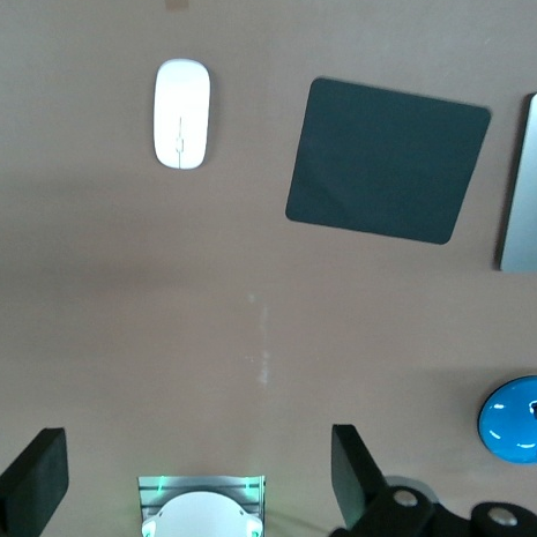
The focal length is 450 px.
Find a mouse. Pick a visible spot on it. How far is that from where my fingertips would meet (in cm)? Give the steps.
Where the fingertips would meet: at (201, 434), depth ≈ 16.4 cm
Mouse: at (181, 113), depth ≈ 48.1 cm
Forward = object depth - fingertip depth = 48.1 - 16.4 = 31.7 cm
Right of the fingertips ≈ -4.1 cm
Down from the fingertips ≈ -22.5 cm
Total distance = √(forward² + right² + down²) = √(31.7² + (-4.1)² + (-22.5)²) = 39.1 cm
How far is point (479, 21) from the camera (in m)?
0.465
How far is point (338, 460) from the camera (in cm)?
14.0
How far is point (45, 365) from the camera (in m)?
0.611
